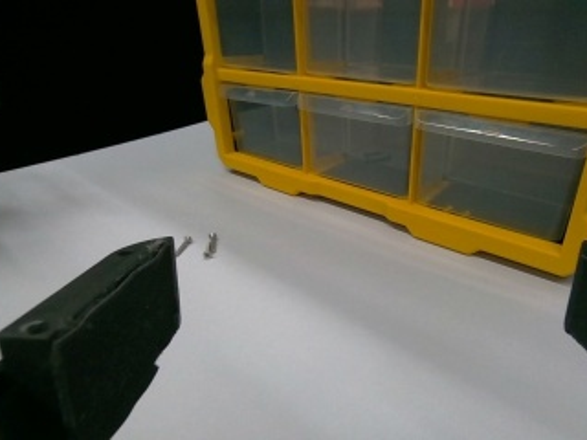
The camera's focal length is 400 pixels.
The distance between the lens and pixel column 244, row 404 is 20.5 centimetres.
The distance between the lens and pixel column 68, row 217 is 41.9 centimetres.
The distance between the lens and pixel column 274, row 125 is 41.7 centimetres.
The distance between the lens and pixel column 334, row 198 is 38.3 centimetres.
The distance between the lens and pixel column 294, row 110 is 38.6 centimetres.
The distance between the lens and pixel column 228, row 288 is 29.1 centimetres.
